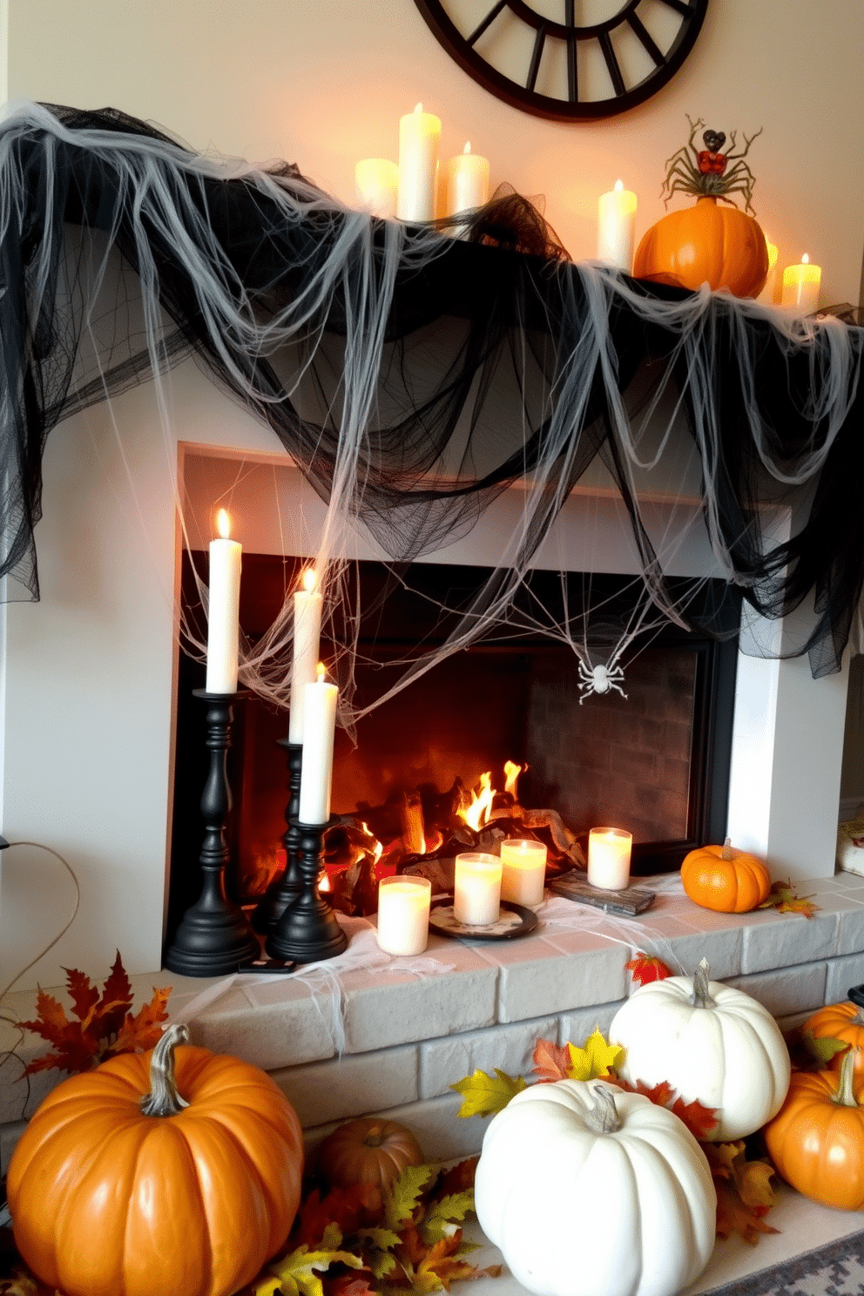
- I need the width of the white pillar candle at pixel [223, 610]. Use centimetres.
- About 4 cm.
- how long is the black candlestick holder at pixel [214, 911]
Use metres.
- About 0.35 m.
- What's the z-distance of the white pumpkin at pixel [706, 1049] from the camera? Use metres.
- About 1.69 m.
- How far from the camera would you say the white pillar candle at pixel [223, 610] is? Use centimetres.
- About 166 cm.
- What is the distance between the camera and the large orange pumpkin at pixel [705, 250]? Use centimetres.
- About 187 cm.
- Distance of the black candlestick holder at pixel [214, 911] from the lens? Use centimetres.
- About 173 cm.
